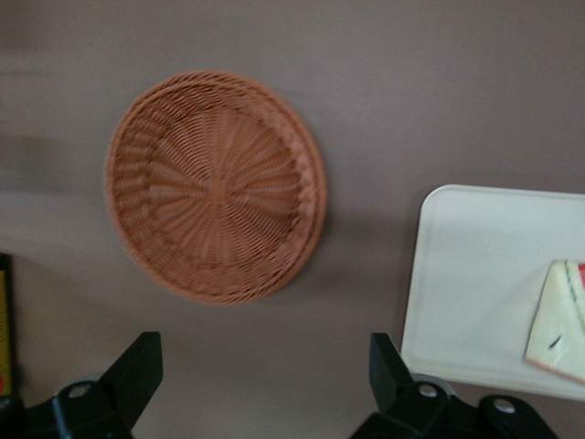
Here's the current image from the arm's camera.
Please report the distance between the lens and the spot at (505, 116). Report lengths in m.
0.417 meters

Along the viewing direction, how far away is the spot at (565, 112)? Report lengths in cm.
40.6 centimeters

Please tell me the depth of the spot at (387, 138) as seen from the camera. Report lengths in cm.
44.4 centimeters

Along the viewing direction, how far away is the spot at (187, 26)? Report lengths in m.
0.460 meters

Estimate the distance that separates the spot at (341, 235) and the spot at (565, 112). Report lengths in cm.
29.7 centimeters

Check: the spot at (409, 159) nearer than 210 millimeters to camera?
no

